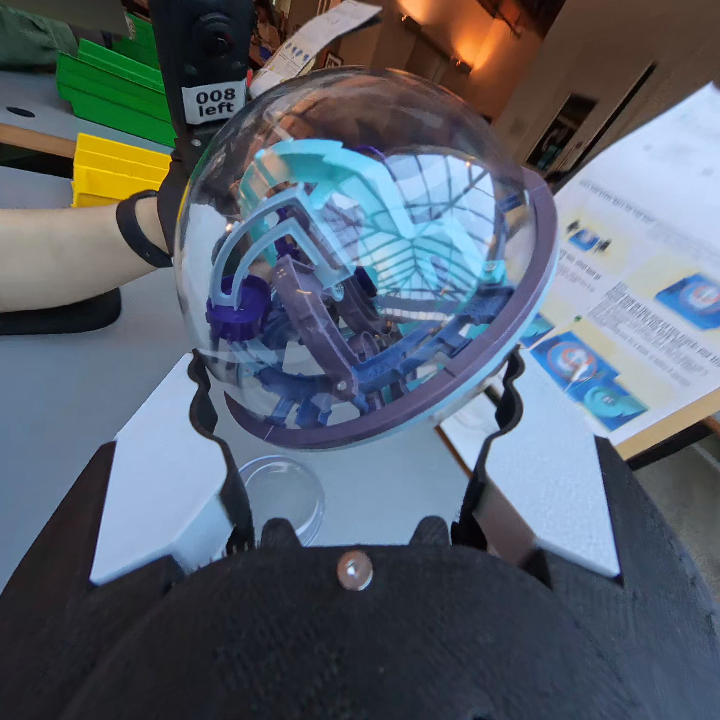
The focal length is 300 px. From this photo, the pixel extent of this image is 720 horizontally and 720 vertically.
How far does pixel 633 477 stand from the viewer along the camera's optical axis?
0.069 m

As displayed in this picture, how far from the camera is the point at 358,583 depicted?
5.3 cm

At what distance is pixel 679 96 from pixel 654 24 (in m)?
0.838

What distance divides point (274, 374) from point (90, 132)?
0.850 meters

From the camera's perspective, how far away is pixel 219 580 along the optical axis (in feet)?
0.160

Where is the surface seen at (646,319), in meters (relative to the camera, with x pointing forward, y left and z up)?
(0.341, -0.323, 0.045)

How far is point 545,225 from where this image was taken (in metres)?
0.098

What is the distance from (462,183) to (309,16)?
7098 mm

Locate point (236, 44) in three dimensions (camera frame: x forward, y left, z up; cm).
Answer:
(16.0, 6.5, 16.7)

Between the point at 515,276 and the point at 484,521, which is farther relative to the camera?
the point at 515,276

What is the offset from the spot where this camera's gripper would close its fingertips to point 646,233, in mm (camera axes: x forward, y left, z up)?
(199, -335, 135)

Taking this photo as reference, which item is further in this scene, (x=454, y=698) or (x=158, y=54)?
(x=158, y=54)

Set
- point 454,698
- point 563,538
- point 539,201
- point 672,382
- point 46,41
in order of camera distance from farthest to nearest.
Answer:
1. point 46,41
2. point 672,382
3. point 539,201
4. point 563,538
5. point 454,698

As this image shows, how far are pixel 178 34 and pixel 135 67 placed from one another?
927 millimetres

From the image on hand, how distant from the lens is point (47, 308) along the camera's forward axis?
0.342m

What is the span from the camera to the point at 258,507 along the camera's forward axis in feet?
1.061

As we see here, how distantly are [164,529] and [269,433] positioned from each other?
0.052 m

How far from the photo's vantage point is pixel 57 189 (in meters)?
0.539

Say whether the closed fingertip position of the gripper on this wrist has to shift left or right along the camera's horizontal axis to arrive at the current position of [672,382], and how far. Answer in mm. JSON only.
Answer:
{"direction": "right", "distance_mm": 334}

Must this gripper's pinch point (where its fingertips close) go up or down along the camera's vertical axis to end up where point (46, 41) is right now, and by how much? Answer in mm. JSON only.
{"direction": "up", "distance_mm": 704}

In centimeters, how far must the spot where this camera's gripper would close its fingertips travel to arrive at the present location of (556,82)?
574.4

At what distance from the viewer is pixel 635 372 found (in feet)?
1.121

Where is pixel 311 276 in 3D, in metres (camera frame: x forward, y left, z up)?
(0.096, 0.015, 0.027)

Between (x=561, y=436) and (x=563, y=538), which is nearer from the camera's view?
(x=563, y=538)

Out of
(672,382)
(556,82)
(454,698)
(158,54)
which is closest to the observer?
(454,698)

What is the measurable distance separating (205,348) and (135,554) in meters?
0.074

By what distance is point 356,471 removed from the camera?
39.9 centimetres
